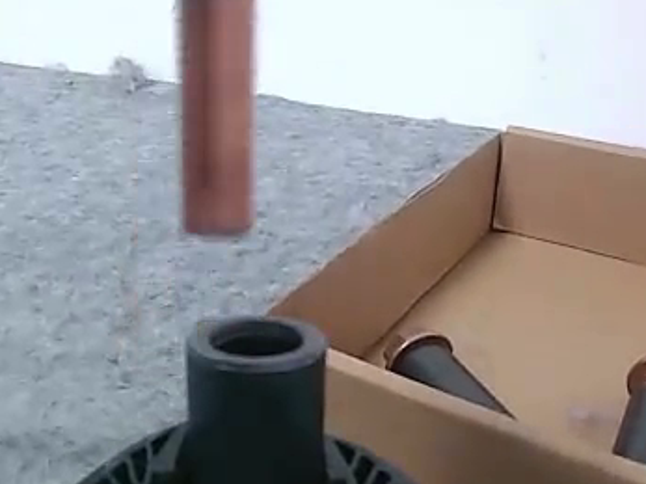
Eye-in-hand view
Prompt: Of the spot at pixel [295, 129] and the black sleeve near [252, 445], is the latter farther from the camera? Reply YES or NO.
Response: NO

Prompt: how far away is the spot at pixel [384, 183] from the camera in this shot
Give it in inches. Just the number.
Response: 15.1

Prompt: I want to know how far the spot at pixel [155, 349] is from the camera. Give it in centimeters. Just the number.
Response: 26.7

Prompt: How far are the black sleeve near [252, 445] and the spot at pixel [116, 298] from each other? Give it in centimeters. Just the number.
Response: 19.8

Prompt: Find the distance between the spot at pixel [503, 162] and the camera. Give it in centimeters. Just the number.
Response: 30.9

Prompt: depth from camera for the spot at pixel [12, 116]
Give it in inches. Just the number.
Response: 19.3

